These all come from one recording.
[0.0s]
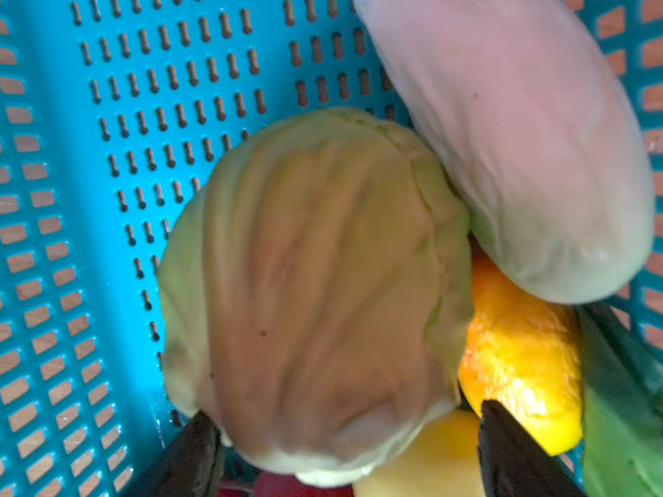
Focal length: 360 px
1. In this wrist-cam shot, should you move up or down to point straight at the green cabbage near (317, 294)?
up
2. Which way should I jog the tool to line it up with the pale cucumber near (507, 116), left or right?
right
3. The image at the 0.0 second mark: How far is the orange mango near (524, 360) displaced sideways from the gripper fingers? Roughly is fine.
right by 58 mm
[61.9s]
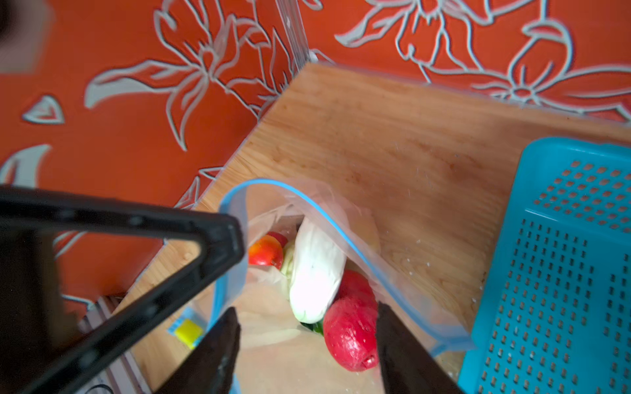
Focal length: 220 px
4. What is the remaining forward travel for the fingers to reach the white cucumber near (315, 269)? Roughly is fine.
96 mm
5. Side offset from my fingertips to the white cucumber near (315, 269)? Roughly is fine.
right by 10 mm
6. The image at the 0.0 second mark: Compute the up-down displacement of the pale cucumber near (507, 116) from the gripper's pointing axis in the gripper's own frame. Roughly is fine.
up by 68 mm
